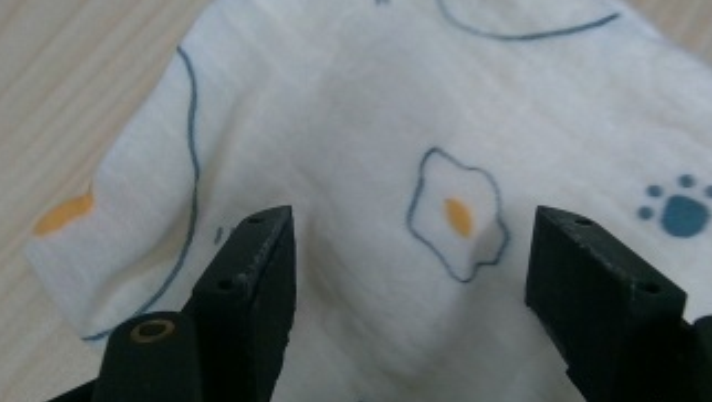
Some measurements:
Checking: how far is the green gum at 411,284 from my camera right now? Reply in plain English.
I can't find the green gum in this picture.
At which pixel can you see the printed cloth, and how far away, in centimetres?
456,113, 12.3 centimetres
